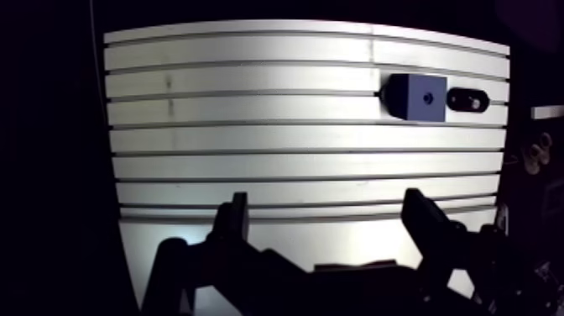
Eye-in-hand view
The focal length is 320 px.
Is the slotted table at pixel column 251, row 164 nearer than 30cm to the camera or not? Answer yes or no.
No.

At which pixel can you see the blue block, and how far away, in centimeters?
column 414, row 96, 46cm

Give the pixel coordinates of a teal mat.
Not in view.

